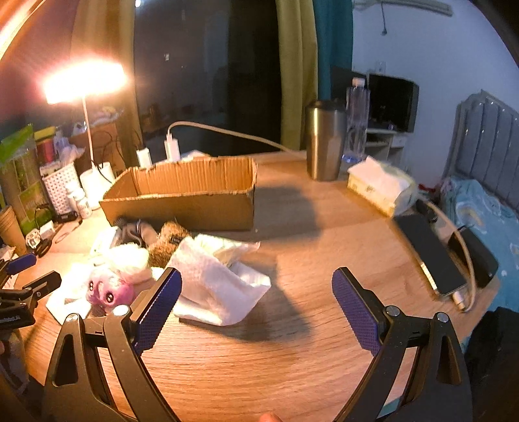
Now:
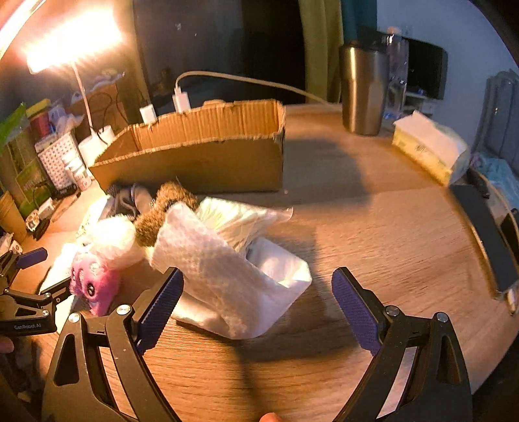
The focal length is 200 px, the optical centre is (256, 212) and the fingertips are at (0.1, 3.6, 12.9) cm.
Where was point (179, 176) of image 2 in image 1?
[176, 216]
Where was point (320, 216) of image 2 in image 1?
[280, 247]
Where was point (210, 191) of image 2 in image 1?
[200, 229]
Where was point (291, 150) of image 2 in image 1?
[261, 196]
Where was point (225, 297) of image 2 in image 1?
[217, 294]
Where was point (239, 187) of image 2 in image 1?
[222, 226]
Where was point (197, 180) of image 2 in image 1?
[190, 220]
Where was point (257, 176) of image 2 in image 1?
[235, 219]
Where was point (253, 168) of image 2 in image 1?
[232, 214]
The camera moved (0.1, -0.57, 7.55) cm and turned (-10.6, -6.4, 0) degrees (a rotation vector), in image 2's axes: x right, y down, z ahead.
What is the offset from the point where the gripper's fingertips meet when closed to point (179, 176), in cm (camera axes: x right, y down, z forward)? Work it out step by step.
In image 1: (176, 216)
Lens distortion: small
With the camera's turn undone = (176, 216) rotated by (10.6, 6.4, 0) degrees = (200, 179)
Disparity in x = 200 - 179 = 21 px
Pixels from centre = 200 - 256 = -56 px
Depth = (focal length * move right - pixels from centre * move ahead) / disparity = (200 * 0.1 - (-56) * 7.55) / 21 = (20 - (-422.8)) / 21 = 442.8 / 21 = 21.1 cm
Right of the camera ~ -8.6 cm
Down from the camera ~ -4.0 cm
From the fingertips = (right, down, depth) - fingertips = (-8.6, -4.0, 21.1) - (0.1, 3.6, 12.9) = (-8.7, -7.6, 8.2) cm
If I closed now, would that point be between the fingertips? no
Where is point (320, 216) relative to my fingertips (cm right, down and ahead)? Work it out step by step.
In image 1: (280, 247)
Lens distortion: too large to triangulate
Estimated depth ~ 18.3 cm
Right of the camera ~ 6.1 cm
Down from the camera ~ 0.3 cm
From the fingertips = (right, down, depth) - fingertips = (6.1, 0.3, 18.3) - (0.1, 3.6, 12.9) = (6.0, -3.3, 5.4) cm
If I closed now, would that point be between the fingertips? no
